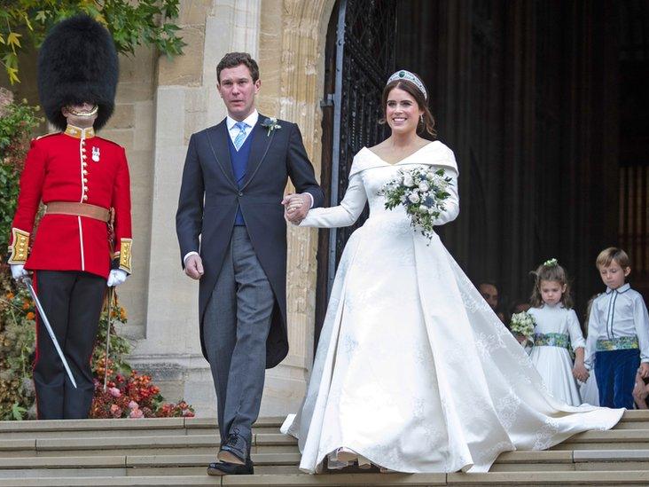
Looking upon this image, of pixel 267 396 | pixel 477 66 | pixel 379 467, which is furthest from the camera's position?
pixel 477 66

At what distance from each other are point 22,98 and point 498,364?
1014cm

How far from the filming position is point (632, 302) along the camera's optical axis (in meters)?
20.1

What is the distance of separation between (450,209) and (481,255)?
91.0ft

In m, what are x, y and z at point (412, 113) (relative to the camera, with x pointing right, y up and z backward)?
(0.40, 0.59, -14.07)

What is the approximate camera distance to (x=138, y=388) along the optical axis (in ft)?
64.0

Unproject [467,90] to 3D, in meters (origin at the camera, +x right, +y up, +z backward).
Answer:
(1.82, 1.95, -39.83)

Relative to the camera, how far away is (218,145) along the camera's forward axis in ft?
46.0

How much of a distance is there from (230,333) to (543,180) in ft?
110

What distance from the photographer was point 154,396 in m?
19.7

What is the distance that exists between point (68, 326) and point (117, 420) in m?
1.28

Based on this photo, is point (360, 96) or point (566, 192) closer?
point (360, 96)

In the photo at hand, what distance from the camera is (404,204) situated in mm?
13600

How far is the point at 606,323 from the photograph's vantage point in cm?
2033

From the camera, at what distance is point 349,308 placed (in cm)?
1344

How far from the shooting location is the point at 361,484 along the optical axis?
1268 cm

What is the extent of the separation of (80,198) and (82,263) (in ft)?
1.53

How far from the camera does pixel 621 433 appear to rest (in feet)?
46.3

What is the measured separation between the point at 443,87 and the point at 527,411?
82.1 ft

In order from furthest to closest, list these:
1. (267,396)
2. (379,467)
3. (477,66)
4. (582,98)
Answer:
(582,98), (477,66), (267,396), (379,467)

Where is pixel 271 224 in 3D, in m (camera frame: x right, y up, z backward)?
(-0.23, 0.08, -13.71)

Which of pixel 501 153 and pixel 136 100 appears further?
pixel 501 153

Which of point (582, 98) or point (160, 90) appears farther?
point (582, 98)
